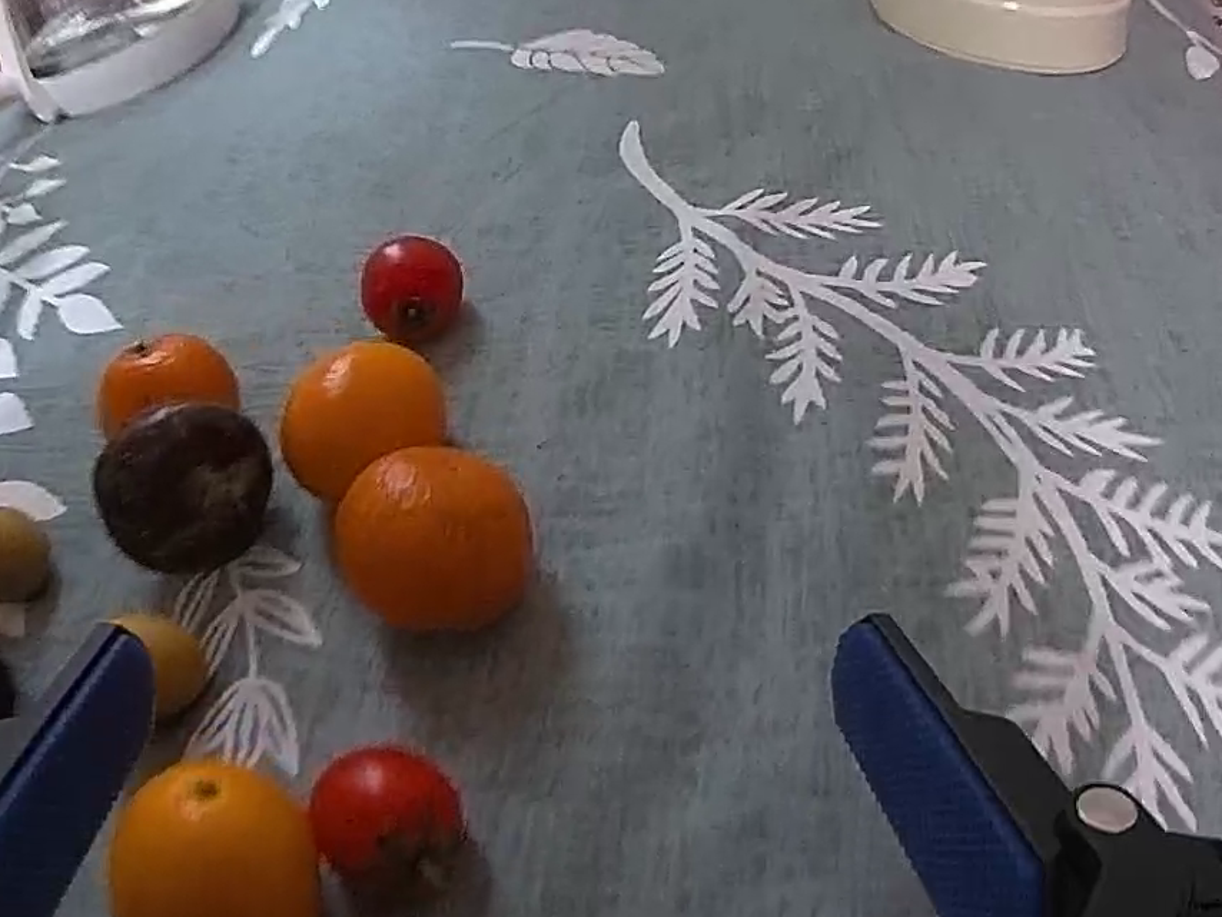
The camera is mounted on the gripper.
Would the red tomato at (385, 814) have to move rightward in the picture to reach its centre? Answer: yes
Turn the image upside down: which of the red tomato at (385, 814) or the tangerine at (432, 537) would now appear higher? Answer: the red tomato
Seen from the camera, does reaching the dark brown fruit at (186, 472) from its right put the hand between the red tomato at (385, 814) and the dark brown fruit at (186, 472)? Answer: yes
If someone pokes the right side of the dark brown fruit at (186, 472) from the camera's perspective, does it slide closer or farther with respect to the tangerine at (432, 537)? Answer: farther
